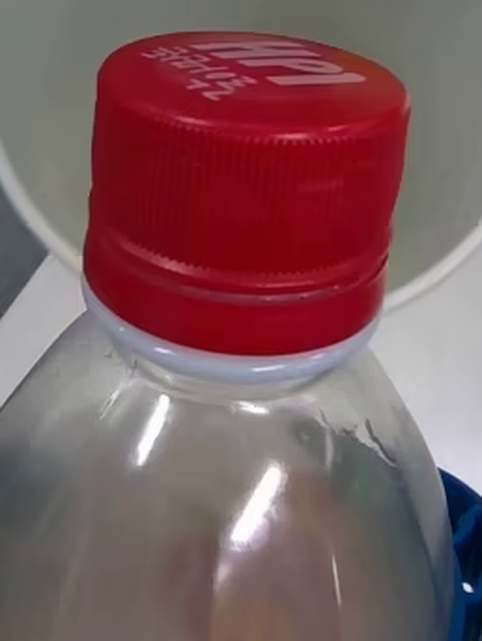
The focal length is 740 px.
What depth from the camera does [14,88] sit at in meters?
0.274

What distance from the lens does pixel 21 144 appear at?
0.268m

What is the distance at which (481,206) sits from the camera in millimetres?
262

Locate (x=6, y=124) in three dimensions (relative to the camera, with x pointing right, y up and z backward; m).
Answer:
(-0.086, 0.071, -0.258)

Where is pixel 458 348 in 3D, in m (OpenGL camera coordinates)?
(0.140, -0.017, -0.486)

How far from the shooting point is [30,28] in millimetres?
284

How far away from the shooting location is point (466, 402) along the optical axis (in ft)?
1.586

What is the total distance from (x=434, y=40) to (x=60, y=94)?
0.175m

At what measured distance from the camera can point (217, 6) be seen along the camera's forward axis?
395mm

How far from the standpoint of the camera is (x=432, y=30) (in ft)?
1.067

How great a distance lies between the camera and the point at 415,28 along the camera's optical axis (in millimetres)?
338

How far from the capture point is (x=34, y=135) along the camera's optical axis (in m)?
0.290

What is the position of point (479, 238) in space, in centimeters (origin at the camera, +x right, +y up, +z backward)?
(8.1, 2.8, -25.3)
